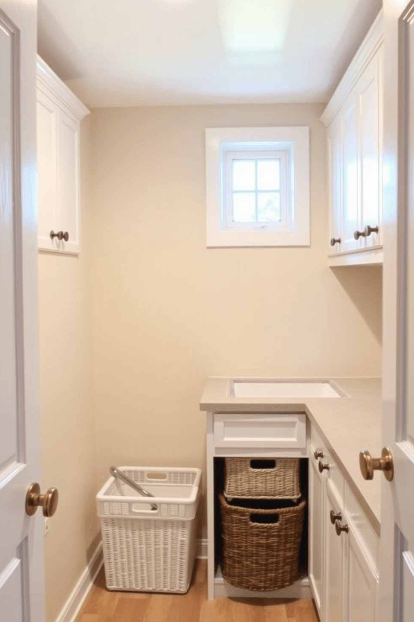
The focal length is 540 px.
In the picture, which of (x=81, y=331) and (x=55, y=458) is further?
(x=81, y=331)

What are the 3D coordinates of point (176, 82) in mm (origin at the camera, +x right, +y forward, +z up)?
(-141, 2529, 1065)

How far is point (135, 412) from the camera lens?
292cm

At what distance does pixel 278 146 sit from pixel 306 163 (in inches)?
7.2

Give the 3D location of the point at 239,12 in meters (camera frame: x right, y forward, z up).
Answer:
(0.11, 1.88, 1.04)

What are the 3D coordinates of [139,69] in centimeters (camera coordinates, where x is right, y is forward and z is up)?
(-30, 237, 106)

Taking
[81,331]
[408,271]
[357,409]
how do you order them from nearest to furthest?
[408,271] → [357,409] → [81,331]

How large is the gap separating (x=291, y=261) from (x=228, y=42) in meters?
1.15

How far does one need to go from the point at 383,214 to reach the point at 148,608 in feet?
7.00

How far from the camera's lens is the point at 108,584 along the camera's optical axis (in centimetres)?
255

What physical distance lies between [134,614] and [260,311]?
1.54 m

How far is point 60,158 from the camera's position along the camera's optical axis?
7.47 ft

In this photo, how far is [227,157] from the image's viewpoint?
2920 mm

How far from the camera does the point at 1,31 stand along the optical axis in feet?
3.00

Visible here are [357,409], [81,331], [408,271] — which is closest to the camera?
[408,271]

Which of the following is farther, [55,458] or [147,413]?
[147,413]

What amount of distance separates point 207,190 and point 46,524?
5.75ft

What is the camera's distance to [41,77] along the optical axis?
1.94 metres

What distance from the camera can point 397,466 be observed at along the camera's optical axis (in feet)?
3.10

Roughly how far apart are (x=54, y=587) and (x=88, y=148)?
205 centimetres

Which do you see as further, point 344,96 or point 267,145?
point 267,145

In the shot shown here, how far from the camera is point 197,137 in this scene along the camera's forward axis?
9.37 ft

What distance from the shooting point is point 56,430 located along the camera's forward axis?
7.40 ft
